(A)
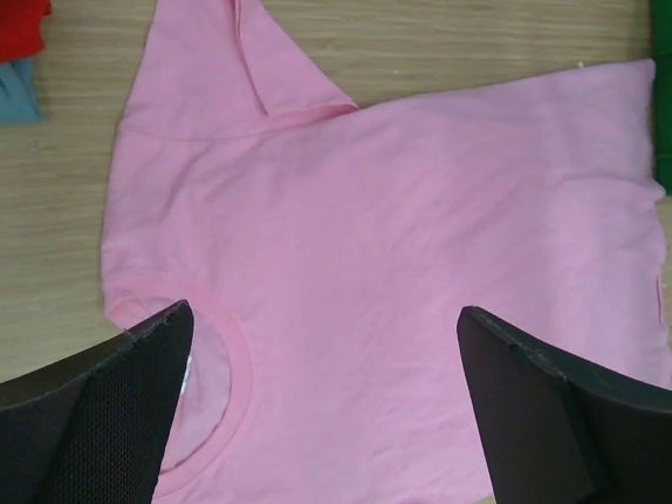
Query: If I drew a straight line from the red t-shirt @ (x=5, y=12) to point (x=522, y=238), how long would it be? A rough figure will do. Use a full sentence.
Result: The distance of the red t-shirt @ (x=5, y=12) from point (x=522, y=238) is about 50 cm.
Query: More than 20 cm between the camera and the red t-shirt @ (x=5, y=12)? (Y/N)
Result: Y
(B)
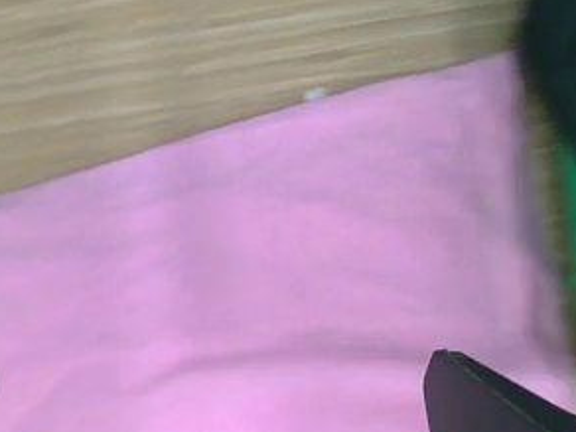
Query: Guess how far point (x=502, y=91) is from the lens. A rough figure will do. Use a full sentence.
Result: Relative to the camera, point (x=502, y=91) sits at a depth of 41 cm.
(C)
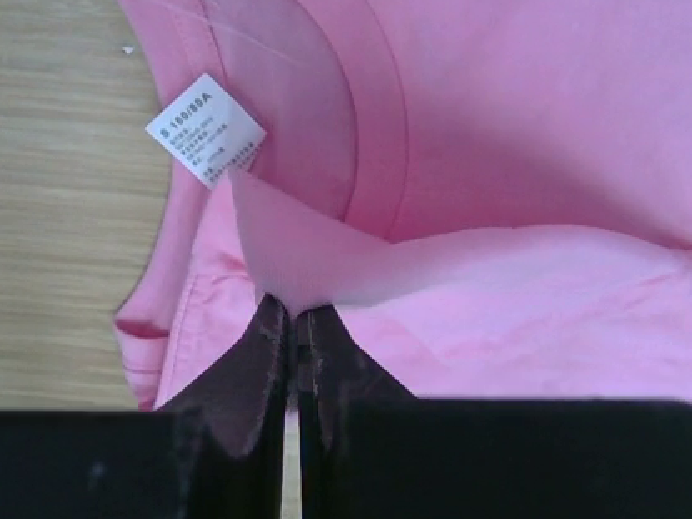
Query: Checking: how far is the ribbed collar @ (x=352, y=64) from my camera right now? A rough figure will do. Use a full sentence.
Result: The ribbed collar @ (x=352, y=64) appears at a camera distance of 22 cm.
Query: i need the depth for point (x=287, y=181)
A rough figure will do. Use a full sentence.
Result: The range from the camera to point (x=287, y=181) is 24 cm.
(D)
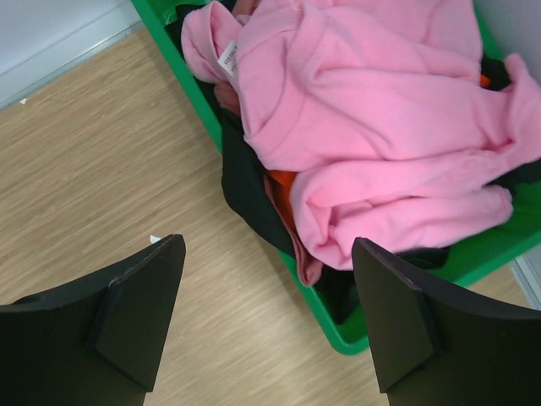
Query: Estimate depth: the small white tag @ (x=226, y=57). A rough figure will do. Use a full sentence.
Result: The camera depth at the small white tag @ (x=226, y=57) is 25 cm.
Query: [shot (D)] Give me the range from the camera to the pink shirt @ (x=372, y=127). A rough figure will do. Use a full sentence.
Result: The camera sees the pink shirt @ (x=372, y=127) at a depth of 24 cm.
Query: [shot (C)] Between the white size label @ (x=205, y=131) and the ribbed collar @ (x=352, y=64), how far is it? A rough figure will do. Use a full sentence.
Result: Going straight from the ribbed collar @ (x=352, y=64) to the white size label @ (x=205, y=131) covers 6 cm.
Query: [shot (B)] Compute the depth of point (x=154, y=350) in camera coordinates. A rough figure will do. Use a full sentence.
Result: The camera depth at point (x=154, y=350) is 39 cm.
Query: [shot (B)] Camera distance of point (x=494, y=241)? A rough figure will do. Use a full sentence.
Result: Relative to the camera, point (x=494, y=241) sits at a depth of 40 cm.
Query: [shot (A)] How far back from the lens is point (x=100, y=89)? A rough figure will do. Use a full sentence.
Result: Along the camera's viewing axis, point (x=100, y=89) is 37 cm out.
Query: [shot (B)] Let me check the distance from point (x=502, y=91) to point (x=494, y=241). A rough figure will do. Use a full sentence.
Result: The distance from point (x=502, y=91) to point (x=494, y=241) is 8 cm.
